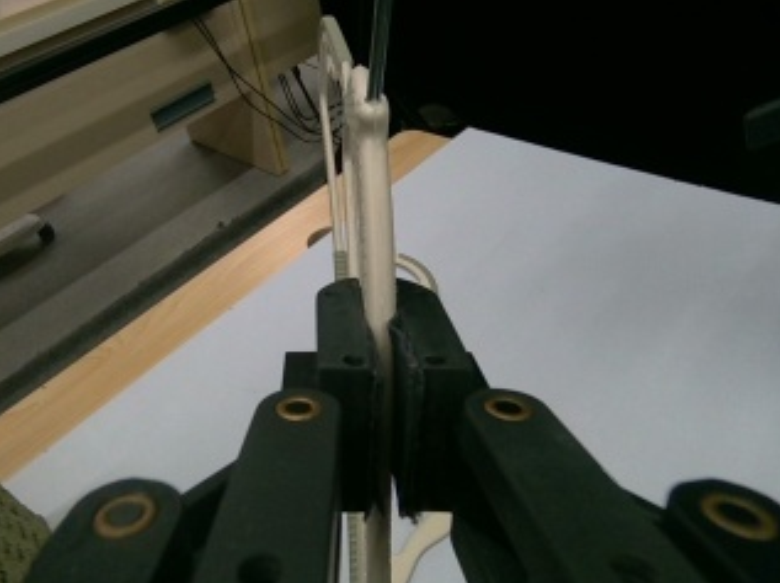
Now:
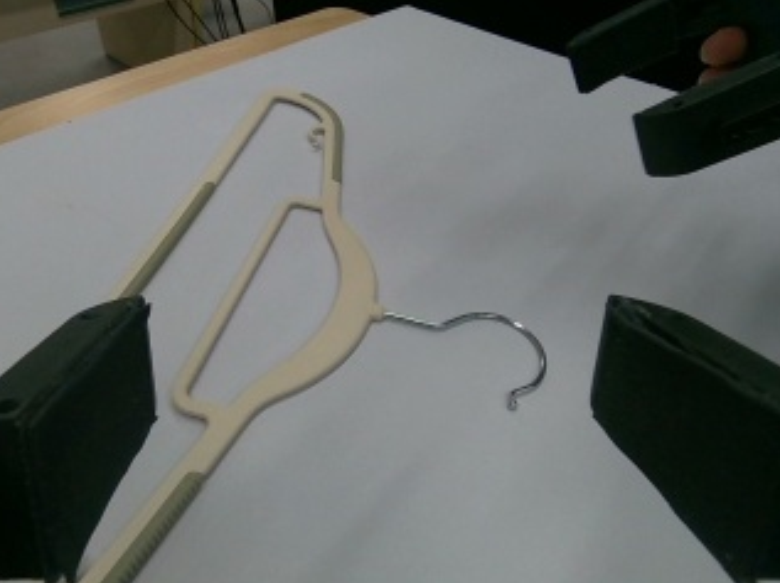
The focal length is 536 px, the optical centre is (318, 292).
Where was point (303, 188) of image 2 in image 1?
hidden
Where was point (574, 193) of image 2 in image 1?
[637, 324]
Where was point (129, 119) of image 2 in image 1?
[273, 298]
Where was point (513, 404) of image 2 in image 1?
hidden
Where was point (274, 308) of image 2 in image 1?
hidden
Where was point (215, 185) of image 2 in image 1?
hidden
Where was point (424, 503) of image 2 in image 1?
out of view
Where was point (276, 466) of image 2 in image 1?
out of view
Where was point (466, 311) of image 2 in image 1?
hidden
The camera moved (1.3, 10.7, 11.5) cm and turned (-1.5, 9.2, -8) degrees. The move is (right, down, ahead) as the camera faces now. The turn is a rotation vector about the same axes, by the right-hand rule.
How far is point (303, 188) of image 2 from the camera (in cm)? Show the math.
In image 1: hidden, so can't triangulate
Depth ≈ 33.2 cm
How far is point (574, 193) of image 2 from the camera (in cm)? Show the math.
In image 1: (637, 324)
Lens distortion: small
Without the rotation = (637, 324) rotated by (1.5, -9.2, 8) degrees = (524, 343)
Disparity in y = 343 − 193 = 150 px
Pixels from centre = 343 − 292 = 51 px
Depth = (focal length × move down − pixels from centre × move ahead) / disparity = (536 × 10.7 − 51 × 11.5) / 150 = (5735.2 − 586.5) / 150 = 5148.7 / 150 = 34.3 cm
